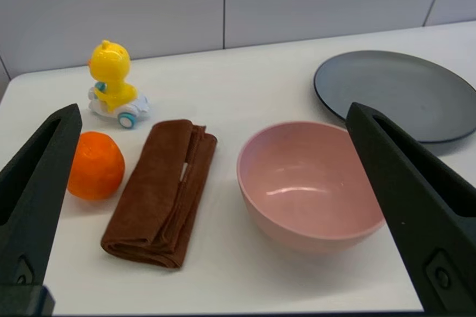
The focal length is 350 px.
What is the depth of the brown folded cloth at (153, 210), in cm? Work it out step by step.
Actual size ≈ 17.4 cm
Opposite edges: (139, 262), (179, 119)
Size in the image = √((179 - 139)² + (262 - 119)²) = 148 px
Distance from the camera = focal length × actual size / size in the image = 350 × 17.4 / 148 = 41.1 cm
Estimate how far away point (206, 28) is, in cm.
63.7
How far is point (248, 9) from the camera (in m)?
0.62
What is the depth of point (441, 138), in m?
0.45
